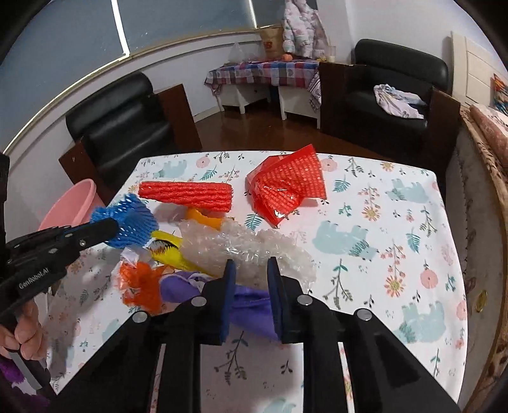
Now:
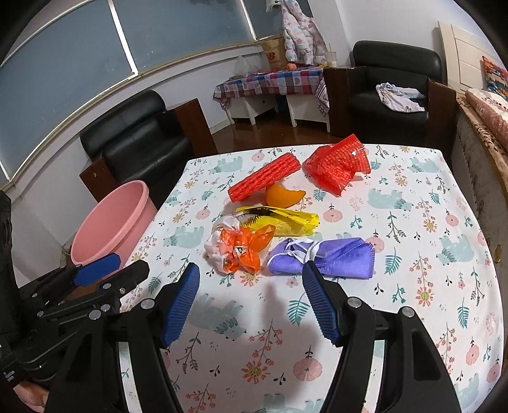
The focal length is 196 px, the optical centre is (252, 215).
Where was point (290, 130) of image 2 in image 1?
[279, 122]
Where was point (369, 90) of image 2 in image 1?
[366, 90]
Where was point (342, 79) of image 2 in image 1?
[338, 75]
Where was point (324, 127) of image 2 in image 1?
[314, 123]
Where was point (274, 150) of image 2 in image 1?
[221, 155]
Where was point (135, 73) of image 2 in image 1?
[126, 54]
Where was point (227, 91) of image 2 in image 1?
[219, 77]
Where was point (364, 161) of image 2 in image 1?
[318, 184]
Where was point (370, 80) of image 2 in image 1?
[369, 80]
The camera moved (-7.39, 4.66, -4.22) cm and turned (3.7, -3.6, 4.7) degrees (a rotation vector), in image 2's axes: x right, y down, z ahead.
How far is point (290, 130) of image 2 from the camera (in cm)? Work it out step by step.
Same point in image 1: (279, 122)
Lens distortion: too large to triangulate
Depth ≈ 157.9 cm
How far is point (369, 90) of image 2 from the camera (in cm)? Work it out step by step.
Same point in image 1: (366, 90)
Lens distortion: too large to triangulate
Depth ≈ 97.7 cm
